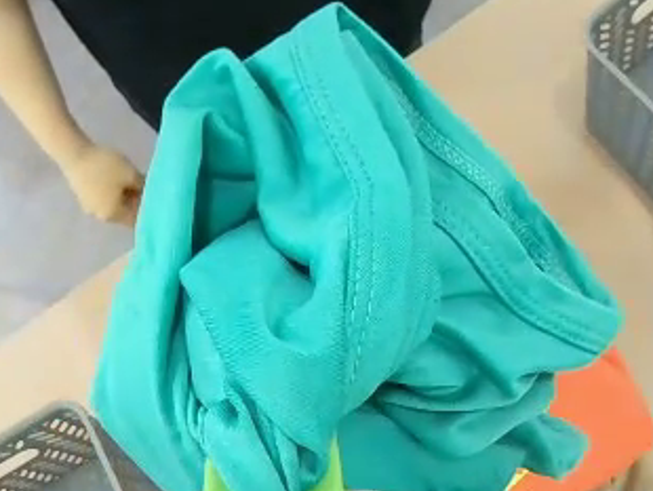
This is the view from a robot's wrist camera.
In terms of distance from the camera, does the point at column 637, row 76 exceed the point at column 41, row 430?
Yep
In terms of distance from the camera, does the point at column 11, row 218 exceed the point at column 523, row 76?
Yep
distance the point at column 485, row 83 and the point at column 559, row 24
That's roughly 0.093 m.
how far is the point at column 11, row 218 from the point at column 637, row 76 in real life
roughly 1.544 m
From the camera, how far is the point at column 559, row 24?
0.656 m from the camera.
So how far away from us is the point at column 485, row 83 in this picture?
Approximately 0.654 m.
